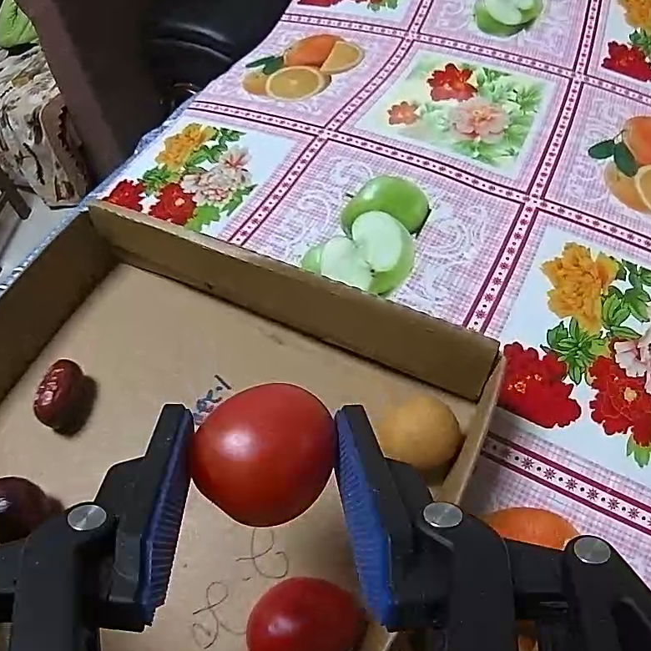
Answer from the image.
[request] Please work out how wide the large red tomato @ (262, 456) is. In metres, please. Return JSON.
[reply] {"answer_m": 0.031}
[request] Determine whether the cardboard tray or the large red tomato @ (262, 456) is closer to the camera. Return JSON.
[reply] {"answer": "large red tomato"}
[request] Straight-line distance, the cardboard tray @ (164, 313) to the large red tomato @ (262, 456) in metres? Return JSON.
[reply] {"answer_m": 0.141}
